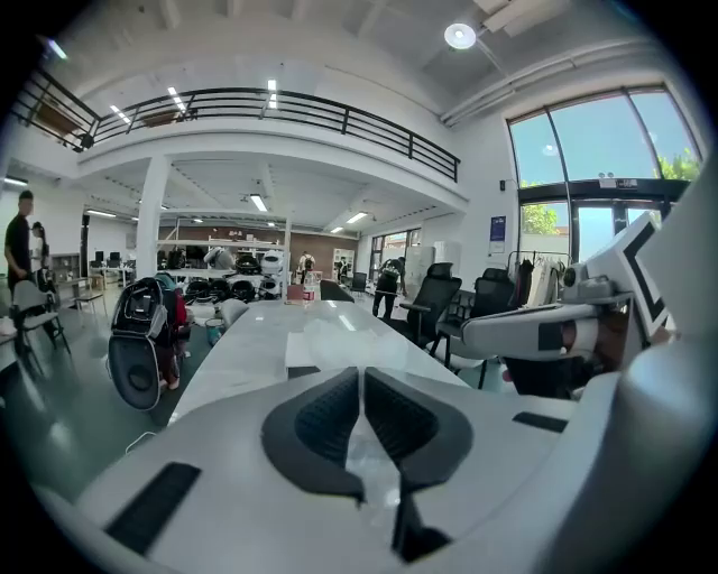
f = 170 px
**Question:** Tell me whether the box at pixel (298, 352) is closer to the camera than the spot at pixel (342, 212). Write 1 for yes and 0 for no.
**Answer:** 1

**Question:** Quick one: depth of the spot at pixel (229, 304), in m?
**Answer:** 0.715 metres

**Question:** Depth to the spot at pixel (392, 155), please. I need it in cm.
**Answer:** 221.8 centimetres

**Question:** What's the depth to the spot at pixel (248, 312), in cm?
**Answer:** 75.8 centimetres

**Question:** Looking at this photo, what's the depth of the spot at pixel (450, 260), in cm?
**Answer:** 322.9 centimetres

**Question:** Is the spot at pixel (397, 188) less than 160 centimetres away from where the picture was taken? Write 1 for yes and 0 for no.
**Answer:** 0

